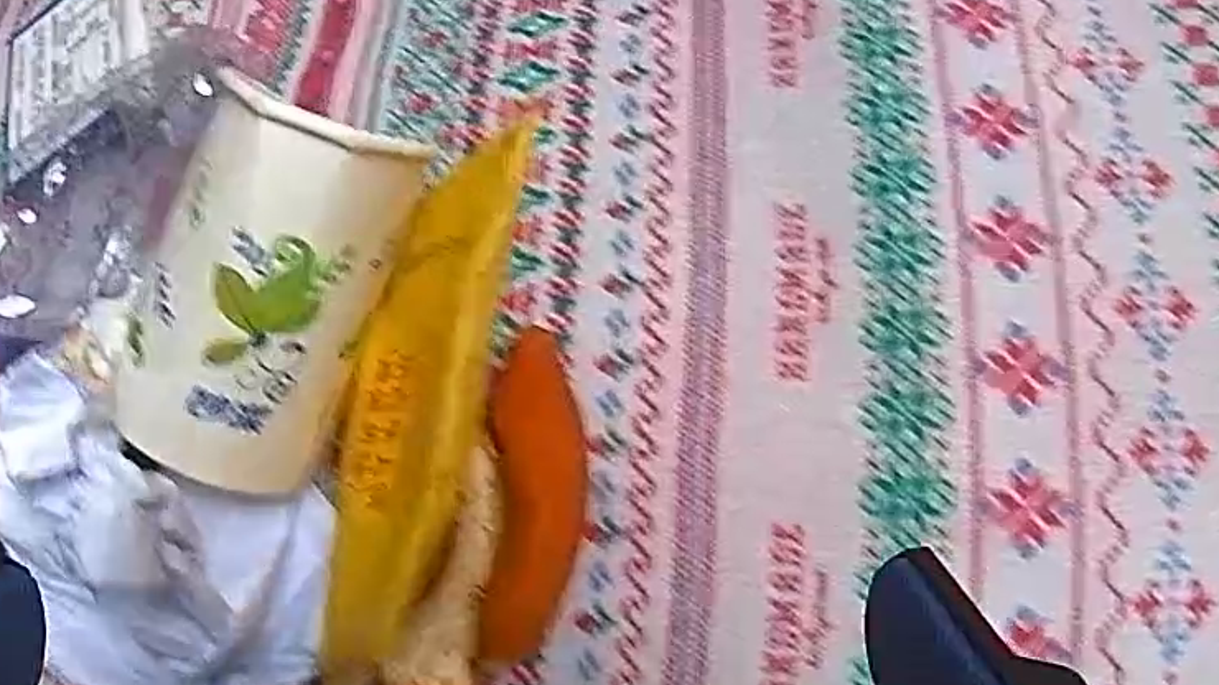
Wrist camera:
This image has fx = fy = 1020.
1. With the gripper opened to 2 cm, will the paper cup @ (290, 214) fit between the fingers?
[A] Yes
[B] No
[B]
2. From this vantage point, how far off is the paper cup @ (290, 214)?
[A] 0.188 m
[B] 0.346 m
[A]
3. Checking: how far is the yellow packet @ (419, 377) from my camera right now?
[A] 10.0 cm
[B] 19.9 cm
[B]
